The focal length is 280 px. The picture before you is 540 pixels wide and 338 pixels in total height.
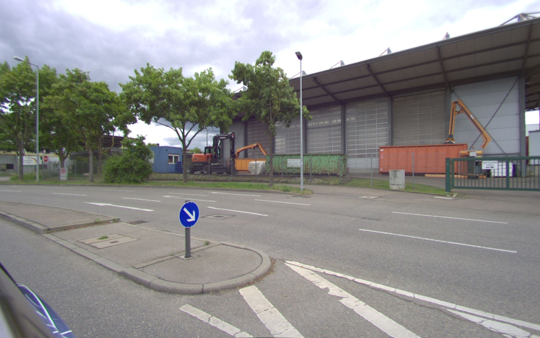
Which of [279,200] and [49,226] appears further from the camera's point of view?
[279,200]

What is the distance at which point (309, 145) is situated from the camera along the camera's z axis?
3440cm

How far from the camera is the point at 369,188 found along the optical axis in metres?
17.7

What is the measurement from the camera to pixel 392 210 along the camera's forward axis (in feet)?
32.7

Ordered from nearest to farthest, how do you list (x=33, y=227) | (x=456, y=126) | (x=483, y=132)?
(x=33, y=227)
(x=483, y=132)
(x=456, y=126)

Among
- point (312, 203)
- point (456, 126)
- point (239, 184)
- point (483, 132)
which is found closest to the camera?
point (312, 203)

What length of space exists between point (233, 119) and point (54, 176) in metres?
29.9

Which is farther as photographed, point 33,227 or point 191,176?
point 191,176

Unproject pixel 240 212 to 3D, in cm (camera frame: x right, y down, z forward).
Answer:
(-92, 153, 1002)

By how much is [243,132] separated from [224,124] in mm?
20130

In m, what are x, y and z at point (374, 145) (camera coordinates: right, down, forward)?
(11.49, -2.35, 29.64)

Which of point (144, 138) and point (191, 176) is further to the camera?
point (191, 176)

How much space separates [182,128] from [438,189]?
1599 cm

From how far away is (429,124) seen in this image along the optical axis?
26387 mm

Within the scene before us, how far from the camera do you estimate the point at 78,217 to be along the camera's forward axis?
803 centimetres

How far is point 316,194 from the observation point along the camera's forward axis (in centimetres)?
1595

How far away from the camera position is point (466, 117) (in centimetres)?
2455

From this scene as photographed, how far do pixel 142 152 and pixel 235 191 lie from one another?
38.2ft

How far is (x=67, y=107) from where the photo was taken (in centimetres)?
2629

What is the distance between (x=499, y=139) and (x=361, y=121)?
38.7 ft

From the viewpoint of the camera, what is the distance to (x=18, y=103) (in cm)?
3039

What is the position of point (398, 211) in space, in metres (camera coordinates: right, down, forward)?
(4.55, 1.46, 9.67)

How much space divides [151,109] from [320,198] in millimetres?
14522
